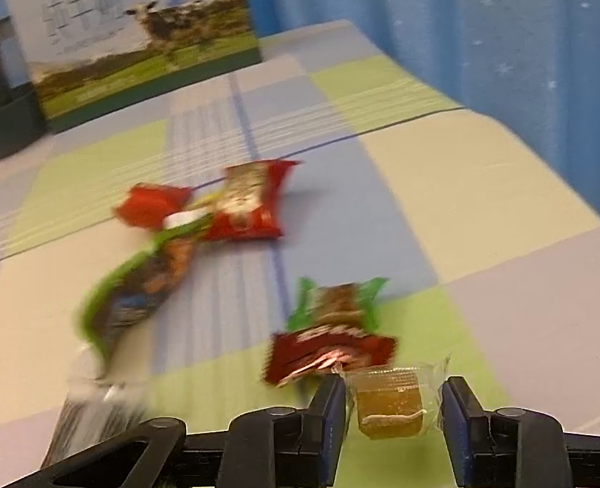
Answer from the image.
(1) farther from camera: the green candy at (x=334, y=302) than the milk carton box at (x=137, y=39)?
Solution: nope
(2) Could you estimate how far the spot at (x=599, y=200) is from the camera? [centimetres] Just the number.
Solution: 94.5
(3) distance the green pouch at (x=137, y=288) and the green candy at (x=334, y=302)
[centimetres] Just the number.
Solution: 10.6
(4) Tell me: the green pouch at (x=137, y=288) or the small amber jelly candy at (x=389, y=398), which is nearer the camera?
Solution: small amber jelly candy
